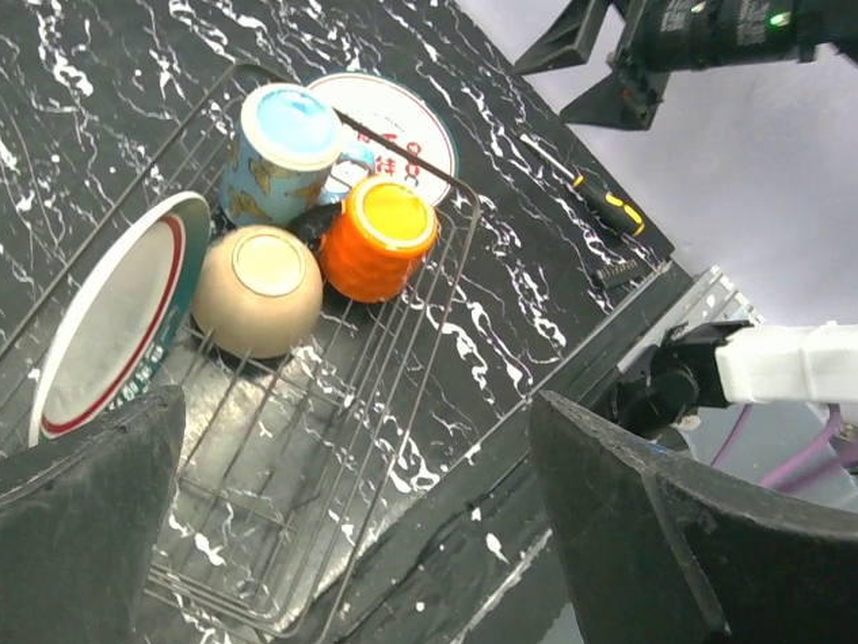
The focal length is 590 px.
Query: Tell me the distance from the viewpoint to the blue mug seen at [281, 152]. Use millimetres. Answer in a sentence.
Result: Seen from the camera, the blue mug seen at [281, 152] lies at a depth of 445 millimetres.
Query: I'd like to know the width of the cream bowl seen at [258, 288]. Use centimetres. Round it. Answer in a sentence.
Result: The cream bowl seen at [258, 288] measures 10 centimetres across.
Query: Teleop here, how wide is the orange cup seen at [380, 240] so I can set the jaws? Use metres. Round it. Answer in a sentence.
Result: The estimated width of the orange cup seen at [380, 240] is 0.08 metres.
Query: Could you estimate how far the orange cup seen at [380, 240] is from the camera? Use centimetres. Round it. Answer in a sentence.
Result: The orange cup seen at [380, 240] lies at roughly 48 centimetres from the camera.
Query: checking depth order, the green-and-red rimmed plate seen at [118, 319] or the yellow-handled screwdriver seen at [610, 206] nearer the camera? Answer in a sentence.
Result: Looking at the green-and-red rimmed plate seen at [118, 319] and the yellow-handled screwdriver seen at [610, 206], the camera sits closer to the green-and-red rimmed plate.
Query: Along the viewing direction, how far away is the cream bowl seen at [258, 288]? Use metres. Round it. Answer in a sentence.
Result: The cream bowl seen at [258, 288] sits 0.45 metres from the camera.
